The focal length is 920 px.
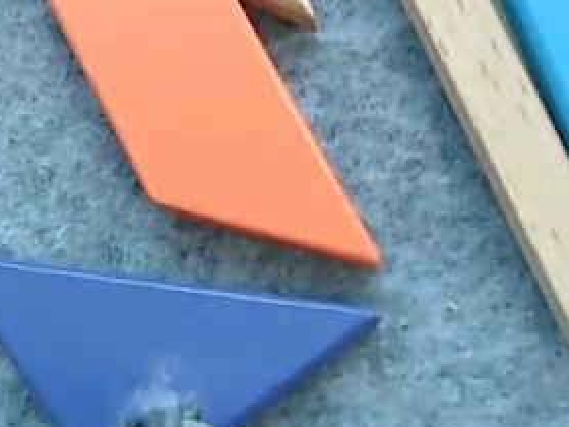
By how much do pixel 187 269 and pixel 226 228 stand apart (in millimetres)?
12

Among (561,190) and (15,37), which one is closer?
(561,190)

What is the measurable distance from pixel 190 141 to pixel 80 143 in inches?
0.89

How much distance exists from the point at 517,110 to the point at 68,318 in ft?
0.23

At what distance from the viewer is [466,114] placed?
13.4 centimetres

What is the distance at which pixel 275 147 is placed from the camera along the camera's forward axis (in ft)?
0.44

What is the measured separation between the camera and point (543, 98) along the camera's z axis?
0.13 meters

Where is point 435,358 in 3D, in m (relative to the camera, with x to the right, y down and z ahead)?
(0.022, 0.021, 0.135)

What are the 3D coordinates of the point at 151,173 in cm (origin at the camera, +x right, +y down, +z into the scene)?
(-2.0, -0.6, 13.6)

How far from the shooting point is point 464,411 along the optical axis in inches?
5.24

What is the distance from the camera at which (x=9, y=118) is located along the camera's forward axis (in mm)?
150

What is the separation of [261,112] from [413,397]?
1.86 inches

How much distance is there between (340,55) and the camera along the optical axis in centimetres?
14.5

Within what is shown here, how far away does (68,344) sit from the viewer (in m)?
0.13

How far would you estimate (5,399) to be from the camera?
5.56 inches

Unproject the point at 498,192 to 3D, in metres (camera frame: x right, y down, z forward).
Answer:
(0.030, -0.003, 0.134)

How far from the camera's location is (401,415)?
0.440 ft

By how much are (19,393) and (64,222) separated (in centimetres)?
2.8

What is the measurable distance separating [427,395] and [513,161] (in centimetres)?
3.5
